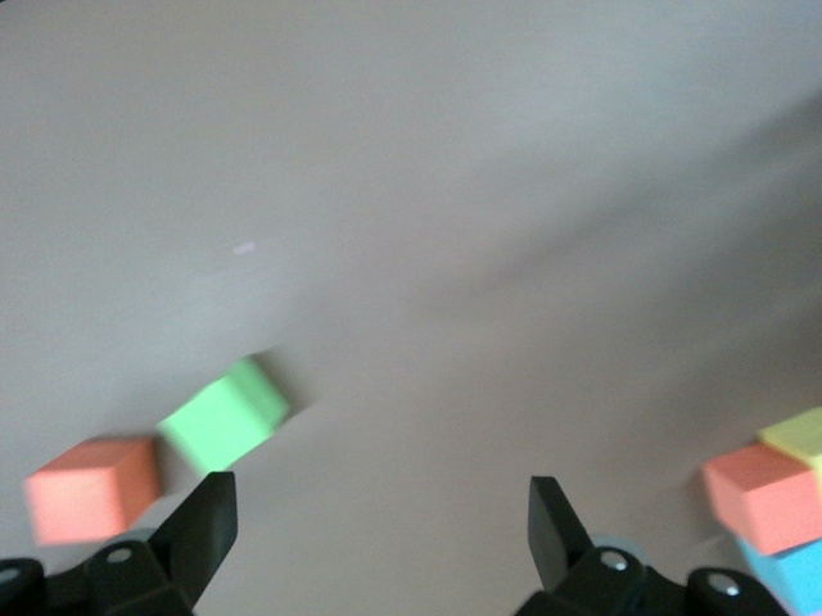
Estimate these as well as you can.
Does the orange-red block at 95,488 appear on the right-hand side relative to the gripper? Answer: no
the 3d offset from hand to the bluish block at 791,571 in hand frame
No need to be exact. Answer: 0.33 metres to the right, 0.18 metres down and 0.24 metres forward
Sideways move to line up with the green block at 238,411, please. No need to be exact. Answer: 0.13 metres to the left
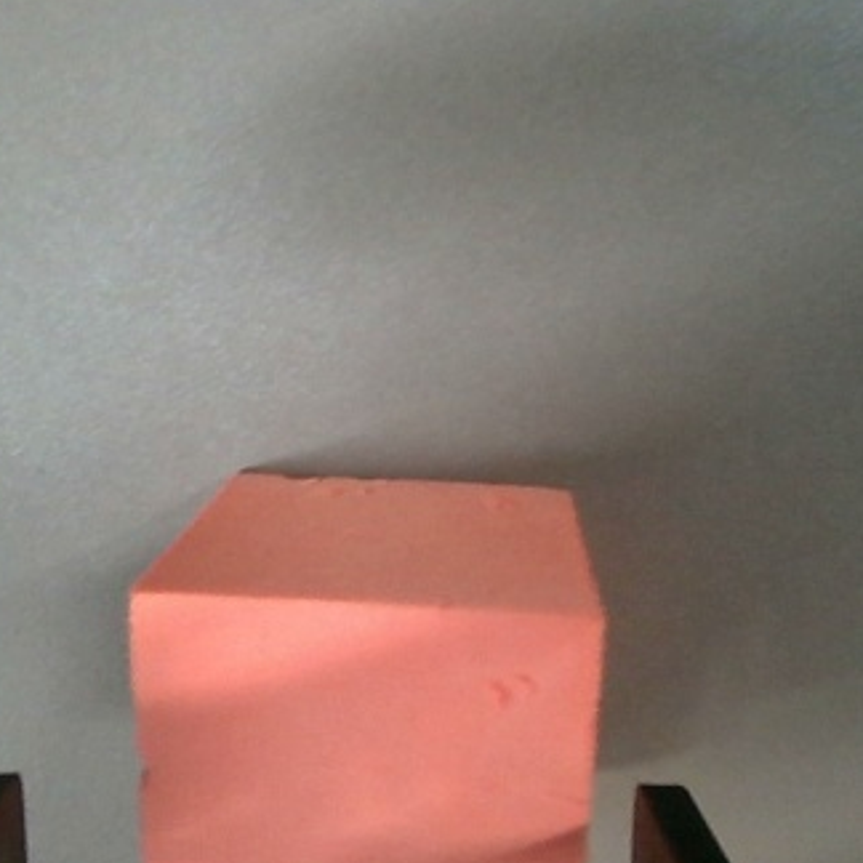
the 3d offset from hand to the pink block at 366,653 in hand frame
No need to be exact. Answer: 0.01 metres to the right, 0.04 metres up and 0.03 metres back
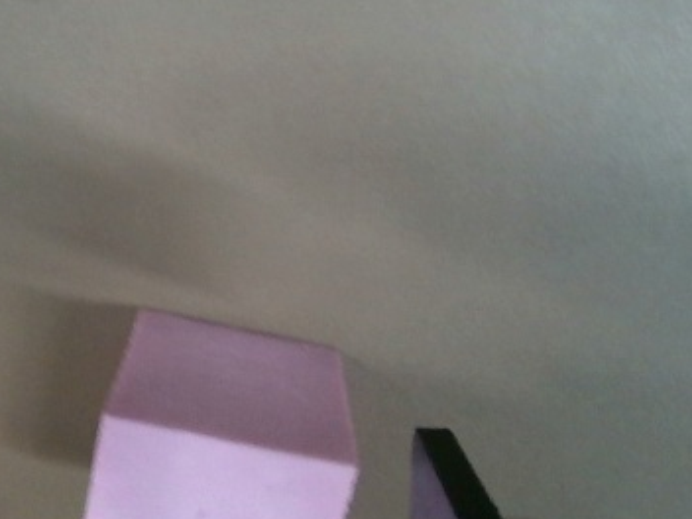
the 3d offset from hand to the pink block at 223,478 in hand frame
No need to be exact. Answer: 0.01 metres to the right, 0.01 metres down and 0.02 metres forward
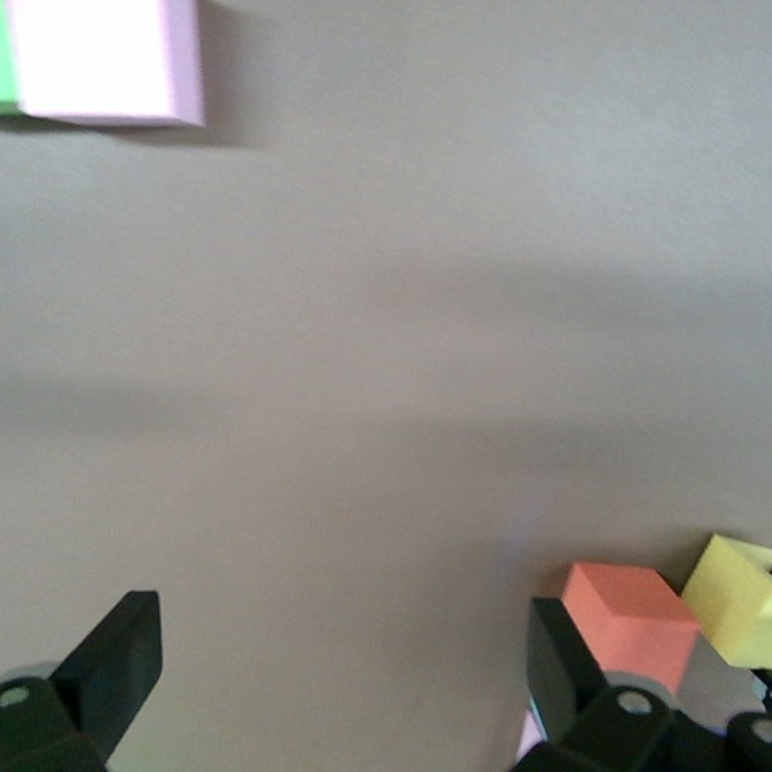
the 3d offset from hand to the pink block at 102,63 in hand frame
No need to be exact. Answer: 0.10 metres to the left, 0.19 metres up and 0.10 metres forward
